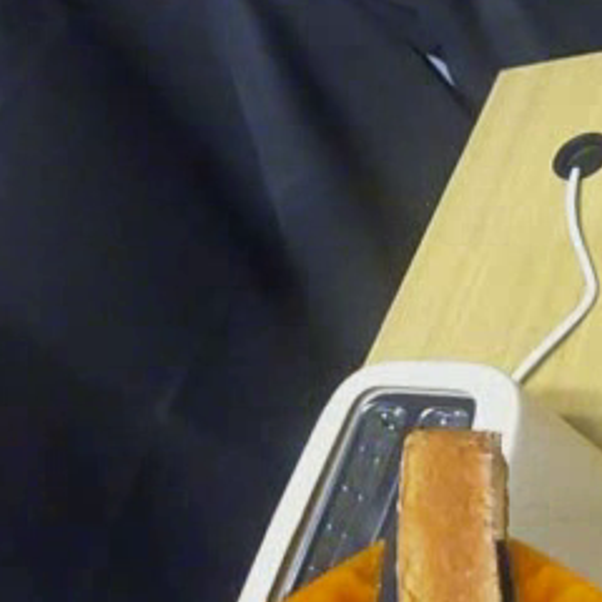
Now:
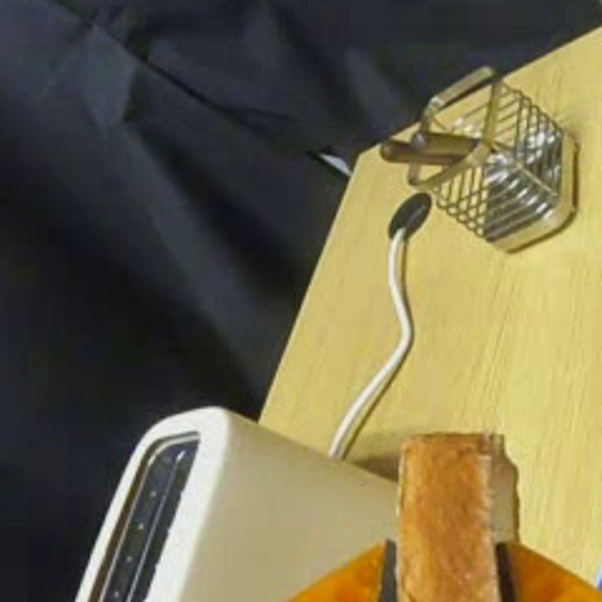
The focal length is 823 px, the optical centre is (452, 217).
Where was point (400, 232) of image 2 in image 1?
[572, 171]
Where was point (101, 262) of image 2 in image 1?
[178, 132]
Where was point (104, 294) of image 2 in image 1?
[174, 168]
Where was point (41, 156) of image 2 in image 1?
[135, 6]
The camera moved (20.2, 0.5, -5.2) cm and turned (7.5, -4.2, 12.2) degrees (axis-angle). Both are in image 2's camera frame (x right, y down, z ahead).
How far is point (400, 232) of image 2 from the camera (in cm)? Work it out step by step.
Match in image 1: (572, 171)
Lens distortion: too large to triangulate
Depth ≈ 74.1 cm
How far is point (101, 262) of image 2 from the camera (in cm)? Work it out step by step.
Match in image 1: (178, 132)
Lens distortion: too large to triangulate
Depth ≈ 101.6 cm
